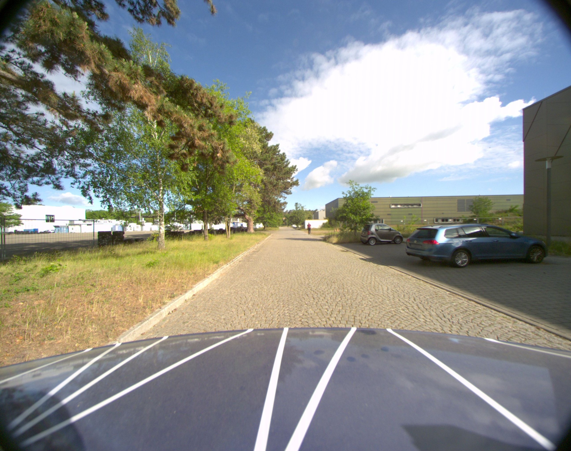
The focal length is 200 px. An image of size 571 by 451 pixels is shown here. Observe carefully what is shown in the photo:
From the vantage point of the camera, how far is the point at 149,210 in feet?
39.4

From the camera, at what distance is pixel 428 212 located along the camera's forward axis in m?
69.4

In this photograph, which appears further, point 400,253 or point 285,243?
point 285,243

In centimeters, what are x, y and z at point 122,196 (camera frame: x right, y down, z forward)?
(-820, -153, 1004)

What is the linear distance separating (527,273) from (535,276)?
26 centimetres

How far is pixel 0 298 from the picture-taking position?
12.8 ft

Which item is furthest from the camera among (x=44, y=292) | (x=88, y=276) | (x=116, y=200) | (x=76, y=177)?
(x=116, y=200)

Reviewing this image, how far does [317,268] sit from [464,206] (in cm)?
8695

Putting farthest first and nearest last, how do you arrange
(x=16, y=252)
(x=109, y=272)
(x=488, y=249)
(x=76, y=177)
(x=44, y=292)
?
(x=16, y=252)
(x=76, y=177)
(x=488, y=249)
(x=109, y=272)
(x=44, y=292)

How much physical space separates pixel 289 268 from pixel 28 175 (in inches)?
413

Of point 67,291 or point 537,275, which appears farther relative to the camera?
point 537,275

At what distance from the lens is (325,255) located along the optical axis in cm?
1091

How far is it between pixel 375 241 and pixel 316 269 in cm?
858

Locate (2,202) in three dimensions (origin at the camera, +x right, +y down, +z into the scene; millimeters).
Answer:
(-9631, -853, 6804)

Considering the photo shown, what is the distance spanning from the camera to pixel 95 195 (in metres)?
8.69

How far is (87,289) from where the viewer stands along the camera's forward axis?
175 inches

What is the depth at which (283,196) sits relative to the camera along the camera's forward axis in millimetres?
30989

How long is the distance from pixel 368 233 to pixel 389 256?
4.18 m

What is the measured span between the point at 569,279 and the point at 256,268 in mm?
9254

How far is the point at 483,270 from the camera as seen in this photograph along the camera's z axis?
6.87 metres

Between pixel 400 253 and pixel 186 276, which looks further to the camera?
pixel 400 253

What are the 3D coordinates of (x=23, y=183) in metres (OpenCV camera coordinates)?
(-9.25, -1.54, 7.03)

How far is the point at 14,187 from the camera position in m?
7.18
